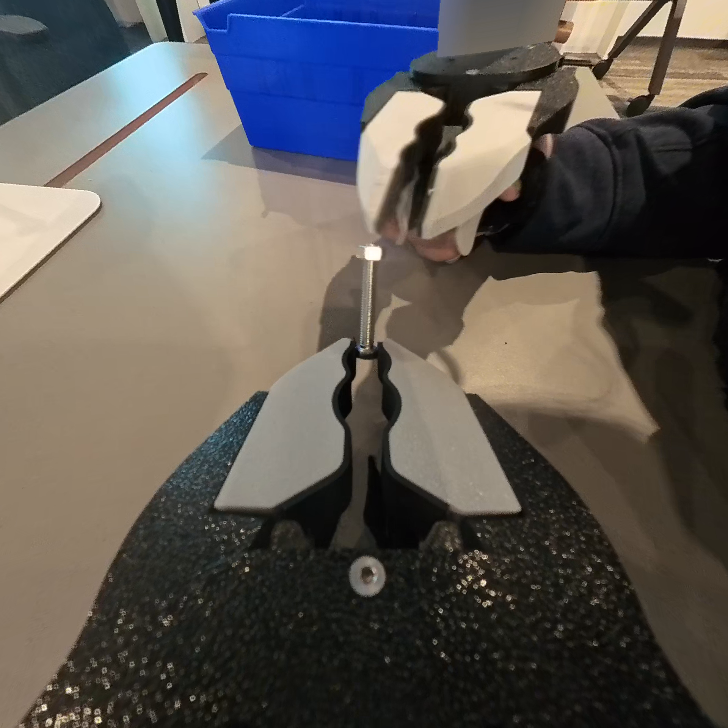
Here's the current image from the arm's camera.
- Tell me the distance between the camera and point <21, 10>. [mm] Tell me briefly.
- Depth: 717 mm.
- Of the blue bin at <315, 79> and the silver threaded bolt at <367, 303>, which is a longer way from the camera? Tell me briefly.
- the blue bin
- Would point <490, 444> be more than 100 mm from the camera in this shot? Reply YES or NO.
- NO
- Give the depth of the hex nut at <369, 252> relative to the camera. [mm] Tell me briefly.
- 113 mm, roughly.
